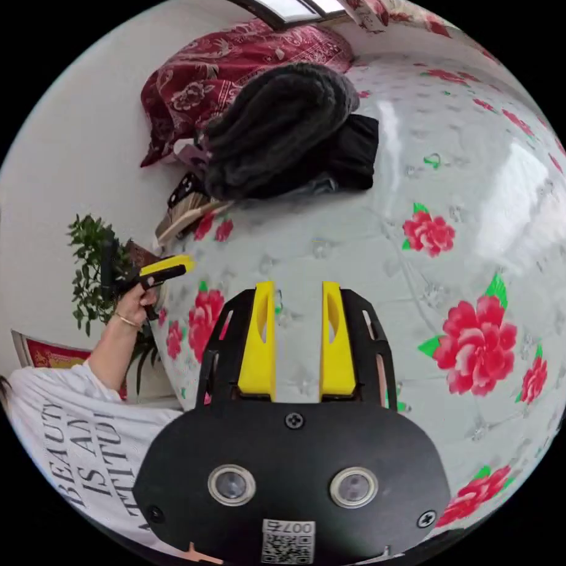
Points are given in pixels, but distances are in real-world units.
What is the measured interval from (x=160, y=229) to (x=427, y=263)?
3.141 feet

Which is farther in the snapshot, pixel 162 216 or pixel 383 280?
pixel 162 216

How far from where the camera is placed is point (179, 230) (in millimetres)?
639

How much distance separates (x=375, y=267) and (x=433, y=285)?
9.2 centimetres

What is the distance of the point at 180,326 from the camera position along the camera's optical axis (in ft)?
1.687

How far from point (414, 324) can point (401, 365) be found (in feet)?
0.194

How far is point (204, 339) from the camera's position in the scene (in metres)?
0.419

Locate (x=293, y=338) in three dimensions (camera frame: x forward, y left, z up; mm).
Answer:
(285, -17, -95)

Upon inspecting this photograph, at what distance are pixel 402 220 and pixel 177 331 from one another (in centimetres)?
68.0

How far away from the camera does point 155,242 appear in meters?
0.849

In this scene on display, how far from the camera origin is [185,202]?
59.7 centimetres

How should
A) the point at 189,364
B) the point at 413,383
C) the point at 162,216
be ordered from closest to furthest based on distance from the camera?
the point at 413,383 → the point at 189,364 → the point at 162,216

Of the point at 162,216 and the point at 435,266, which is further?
the point at 162,216

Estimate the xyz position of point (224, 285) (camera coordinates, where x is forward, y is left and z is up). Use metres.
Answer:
(0.424, 0.149, -0.005)

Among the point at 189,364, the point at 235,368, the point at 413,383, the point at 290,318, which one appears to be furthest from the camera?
the point at 189,364

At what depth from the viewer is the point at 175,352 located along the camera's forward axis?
19.66 inches

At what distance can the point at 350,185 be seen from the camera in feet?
0.936

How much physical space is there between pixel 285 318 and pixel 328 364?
0.240 m

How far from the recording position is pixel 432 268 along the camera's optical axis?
19.1cm

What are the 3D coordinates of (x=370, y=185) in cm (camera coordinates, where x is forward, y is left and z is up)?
(26.9, -16.2, 18.3)

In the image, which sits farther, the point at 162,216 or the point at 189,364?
the point at 162,216

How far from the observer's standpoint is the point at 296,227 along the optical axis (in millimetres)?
344

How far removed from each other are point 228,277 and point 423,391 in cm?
45.1
